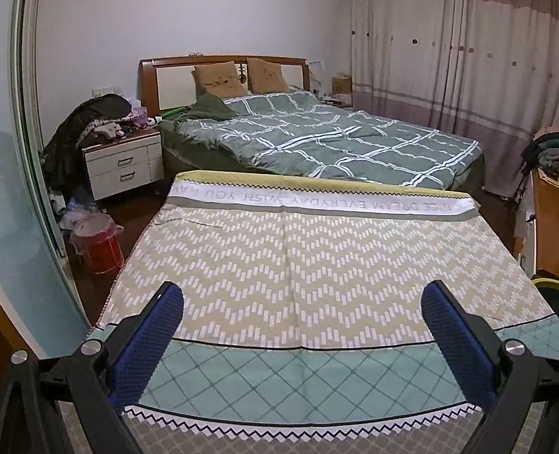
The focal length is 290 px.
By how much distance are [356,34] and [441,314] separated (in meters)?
3.961

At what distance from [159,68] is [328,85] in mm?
2278

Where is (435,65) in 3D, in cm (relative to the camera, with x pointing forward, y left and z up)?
(254.1, -170.6, 176.4)

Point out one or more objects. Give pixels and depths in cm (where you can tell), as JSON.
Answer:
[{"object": "small bed", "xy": [301, 272], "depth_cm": 38.1}, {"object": "larger bed", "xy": [330, 139]}]

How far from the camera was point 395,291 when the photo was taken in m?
0.355

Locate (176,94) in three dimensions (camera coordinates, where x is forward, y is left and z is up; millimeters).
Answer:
(2178, 883, 1089)

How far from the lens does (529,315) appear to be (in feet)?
0.954

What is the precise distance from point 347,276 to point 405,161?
118.0 centimetres

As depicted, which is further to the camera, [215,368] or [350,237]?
[350,237]

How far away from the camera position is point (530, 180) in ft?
4.988

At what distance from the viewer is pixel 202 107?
2010 mm

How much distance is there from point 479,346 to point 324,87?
3880 millimetres

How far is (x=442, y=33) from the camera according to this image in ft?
7.600

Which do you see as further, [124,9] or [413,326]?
[124,9]

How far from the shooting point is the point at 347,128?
175.8 centimetres

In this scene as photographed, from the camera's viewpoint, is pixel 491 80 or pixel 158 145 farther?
pixel 491 80

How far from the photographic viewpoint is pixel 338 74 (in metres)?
3.457

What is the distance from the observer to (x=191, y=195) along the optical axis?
535mm
